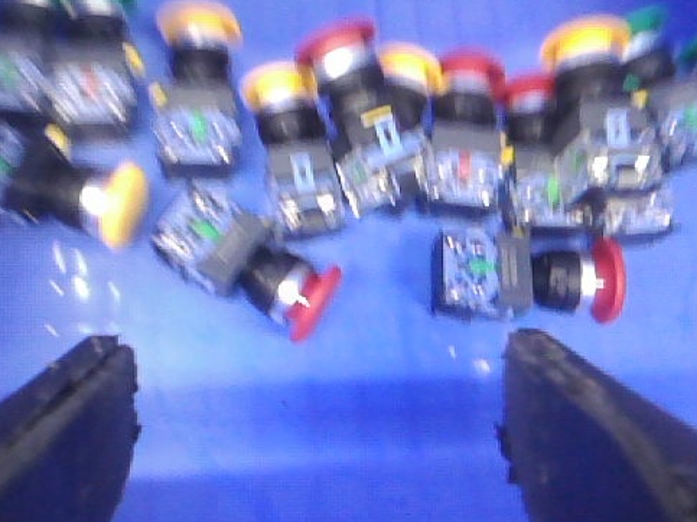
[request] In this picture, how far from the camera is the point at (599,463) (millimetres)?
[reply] 88 mm.
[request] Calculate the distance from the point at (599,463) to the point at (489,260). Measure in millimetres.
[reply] 226 mm.
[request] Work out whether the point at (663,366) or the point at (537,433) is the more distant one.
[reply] The point at (663,366).
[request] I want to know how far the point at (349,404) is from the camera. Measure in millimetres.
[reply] 310 mm.
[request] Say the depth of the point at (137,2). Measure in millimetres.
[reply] 345 mm.
